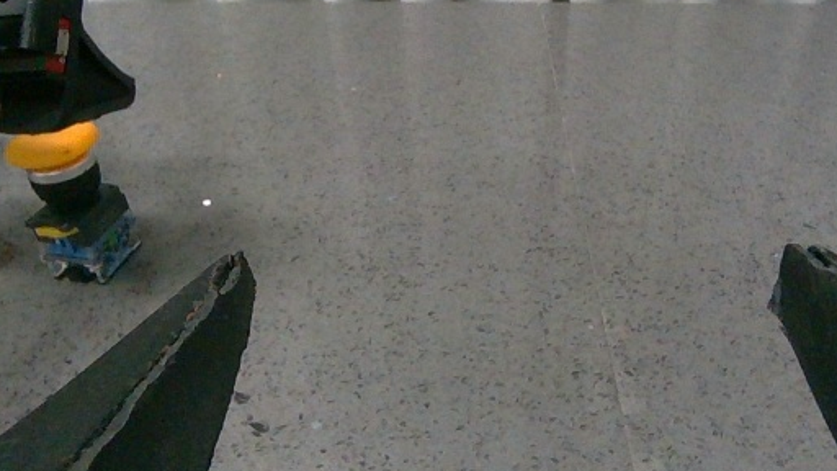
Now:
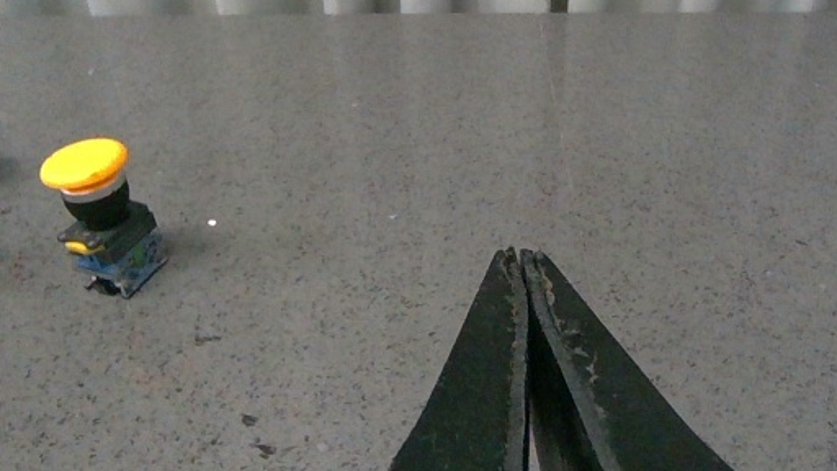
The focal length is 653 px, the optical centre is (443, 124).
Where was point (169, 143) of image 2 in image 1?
[164, 125]
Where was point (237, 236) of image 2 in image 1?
[232, 216]
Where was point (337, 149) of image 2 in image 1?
[335, 132]
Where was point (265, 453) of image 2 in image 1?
[257, 431]
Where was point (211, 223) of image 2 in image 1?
[206, 203]
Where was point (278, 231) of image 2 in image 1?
[274, 211]
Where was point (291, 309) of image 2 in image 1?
[287, 288]
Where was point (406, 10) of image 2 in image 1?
out of view
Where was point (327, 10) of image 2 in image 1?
out of view
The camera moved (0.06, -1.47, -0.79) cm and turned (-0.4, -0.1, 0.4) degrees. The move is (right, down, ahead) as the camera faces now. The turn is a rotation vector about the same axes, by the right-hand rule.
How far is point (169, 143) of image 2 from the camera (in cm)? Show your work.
In image 1: (164, 125)
Lens distortion: small
Without the rotation = (164, 125) rotated by (0.4, 0.1, -0.4) degrees = (165, 122)
Shift in y = 122 - 143 = -21 px
Pixels from centre = 122 - 124 = -2 px
Depth = (focal length * move down - pixels from centre * move ahead) / shift = (653 * (-1.47) - (-2) * (-0.79)) / (-21) = (-959.91 - 1.58) / (-21) = -961.49 / (-21) = 45.8 cm
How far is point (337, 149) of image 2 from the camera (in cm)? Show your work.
In image 1: (335, 132)
Lens distortion: small
Without the rotation = (335, 132) rotated by (0.4, 0.1, -0.4) degrees = (336, 128)
Shift in y = 128 - 149 = -21 px
Pixels from centre = 128 - 124 = 4 px
Depth = (focal length * move down - pixels from centre * move ahead) / shift = (653 * (-1.47) - 4 * (-0.79)) / (-21) = (-959.91 - (-3.16)) / (-21) = -956.75 / (-21) = 45.6 cm
